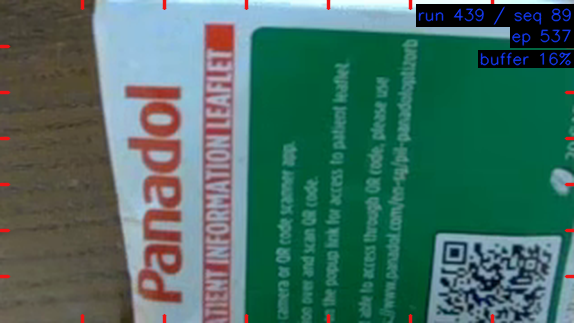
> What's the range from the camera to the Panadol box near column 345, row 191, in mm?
62 mm
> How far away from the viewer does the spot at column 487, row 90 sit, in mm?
59 mm
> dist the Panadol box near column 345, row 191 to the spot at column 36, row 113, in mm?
54 mm
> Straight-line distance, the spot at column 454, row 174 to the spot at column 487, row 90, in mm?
9 mm
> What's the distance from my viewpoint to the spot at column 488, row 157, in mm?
61 mm
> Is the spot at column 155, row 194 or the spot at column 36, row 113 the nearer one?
The spot at column 155, row 194
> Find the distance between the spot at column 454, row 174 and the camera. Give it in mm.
61 mm
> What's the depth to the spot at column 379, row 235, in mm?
64 mm
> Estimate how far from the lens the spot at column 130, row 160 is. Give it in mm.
62 mm
